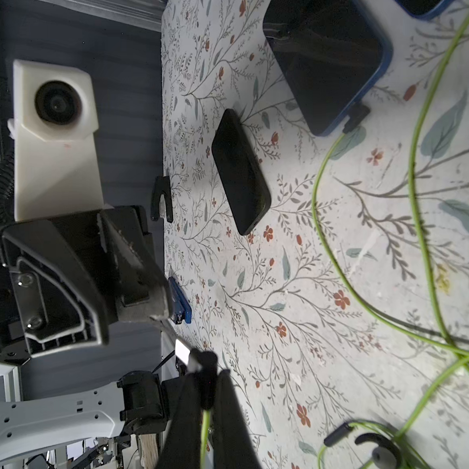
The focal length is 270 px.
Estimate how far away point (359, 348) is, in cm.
20.0
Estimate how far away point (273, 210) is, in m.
0.285
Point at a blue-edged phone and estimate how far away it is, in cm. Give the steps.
Pixel: (331, 47)
Opposite edges: (283, 74), (380, 30)
Span in the image = sqrt((380 - 283)^2 + (74 - 30)^2) = 107 px
Real span: about 8.5 cm
Depth = focal length * real span / span in the image = 270 * 8.5 / 107 = 21.4 cm
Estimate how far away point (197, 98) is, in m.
0.460
